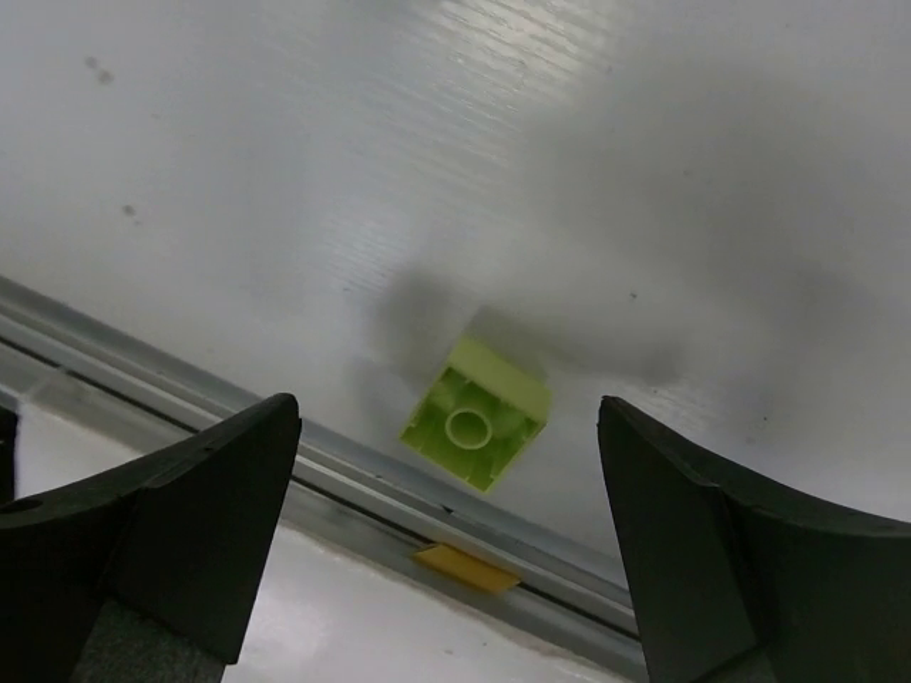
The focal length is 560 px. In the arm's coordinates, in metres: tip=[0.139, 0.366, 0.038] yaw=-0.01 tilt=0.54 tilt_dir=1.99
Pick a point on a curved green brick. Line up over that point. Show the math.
Curved green brick: pixel (481, 411)
Spot straight below the gripper: (453, 397)
Gap right in the picture ≈ 0.009 m
Gap up in the picture ≈ -0.003 m
Picture right, in the arm's axes = (cos(yaw), sin(yaw)) = (cos(-0.01), sin(-0.01)) = (1.000, -0.010)
Picture up, in the arm's axes = (-sin(yaw), cos(yaw)) = (0.010, 1.000)
Move = gap right * picture right + gap up * picture up = 0.009 * (1.000, -0.010) + (-0.003) * (0.010, 1.000) = (0.009, -0.003) m
Goal = tip + move = (0.139, 0.366) + (0.009, -0.003) = (0.148, 0.363) m
Length of the move = sqrt(0.009^2 + (-0.003)^2) = 0.009 m
Lined up to begin with (within 0.02 m)? 0.009 < 0.02, so yes
